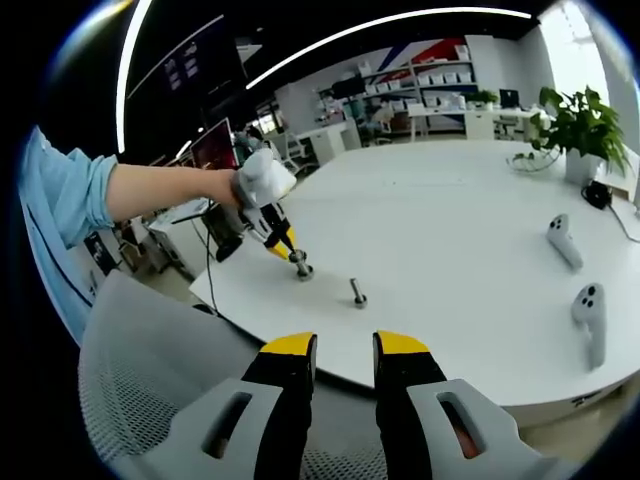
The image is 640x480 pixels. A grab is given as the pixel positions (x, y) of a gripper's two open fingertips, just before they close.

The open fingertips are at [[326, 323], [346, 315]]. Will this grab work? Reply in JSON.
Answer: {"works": false, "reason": "misses"}

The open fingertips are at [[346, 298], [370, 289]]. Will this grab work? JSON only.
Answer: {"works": true}

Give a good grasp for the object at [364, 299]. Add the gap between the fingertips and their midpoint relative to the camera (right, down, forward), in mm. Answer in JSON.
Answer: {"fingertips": [[349, 298], [368, 291]], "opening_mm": 31, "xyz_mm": [37, 86, 324]}

